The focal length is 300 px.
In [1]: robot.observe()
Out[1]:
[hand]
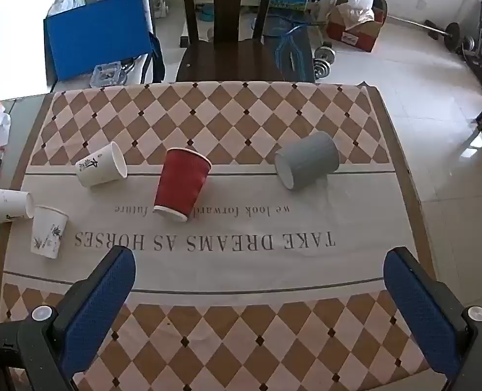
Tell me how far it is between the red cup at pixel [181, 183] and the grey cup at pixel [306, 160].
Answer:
220 millimetres or so.
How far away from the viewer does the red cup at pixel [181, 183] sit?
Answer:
Its depth is about 502 millimetres.
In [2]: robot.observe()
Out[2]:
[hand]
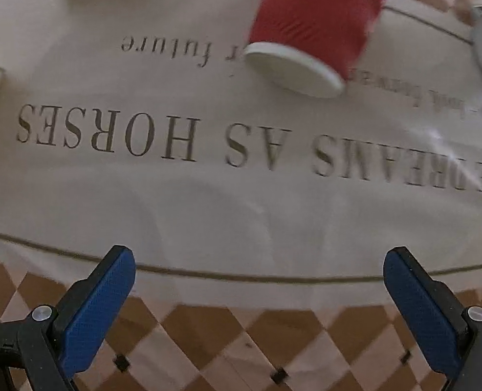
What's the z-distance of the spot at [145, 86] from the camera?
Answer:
187 millimetres from the camera.
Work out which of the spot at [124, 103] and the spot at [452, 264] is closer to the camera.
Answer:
The spot at [124, 103], it seems.
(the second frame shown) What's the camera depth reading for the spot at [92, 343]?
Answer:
About 78 millimetres from the camera.
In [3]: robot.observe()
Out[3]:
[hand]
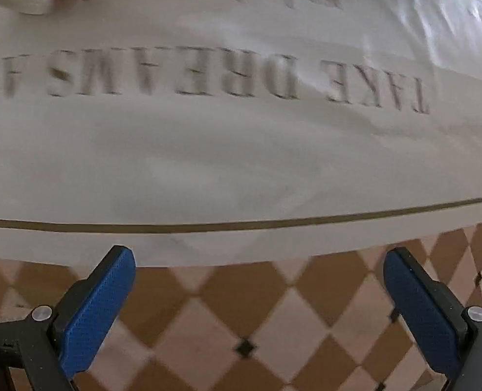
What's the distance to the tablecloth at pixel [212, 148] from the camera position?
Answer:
166 millimetres or so.
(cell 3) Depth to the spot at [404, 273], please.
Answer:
About 94 millimetres.
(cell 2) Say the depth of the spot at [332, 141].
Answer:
I'd say 202 millimetres.
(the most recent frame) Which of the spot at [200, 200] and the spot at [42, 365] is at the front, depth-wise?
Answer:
The spot at [42, 365] is nearer the lens.
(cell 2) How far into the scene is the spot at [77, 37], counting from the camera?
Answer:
I'd say 179 millimetres.
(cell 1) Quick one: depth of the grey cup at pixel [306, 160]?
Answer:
That's 522 millimetres.
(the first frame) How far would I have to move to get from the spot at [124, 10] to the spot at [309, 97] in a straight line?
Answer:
Looks like 907 millimetres.
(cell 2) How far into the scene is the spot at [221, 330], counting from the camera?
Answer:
The camera is 201 millimetres from the spot at [221, 330].
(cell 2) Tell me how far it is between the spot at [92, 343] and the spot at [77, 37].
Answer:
My estimate is 206 millimetres.
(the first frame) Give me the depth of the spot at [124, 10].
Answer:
The depth is 1017 millimetres.
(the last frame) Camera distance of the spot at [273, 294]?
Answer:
It's 182 millimetres away.
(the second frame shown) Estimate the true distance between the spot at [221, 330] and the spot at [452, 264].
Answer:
207 millimetres or so.
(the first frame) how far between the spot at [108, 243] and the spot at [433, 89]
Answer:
Around 2262 millimetres, point to point.
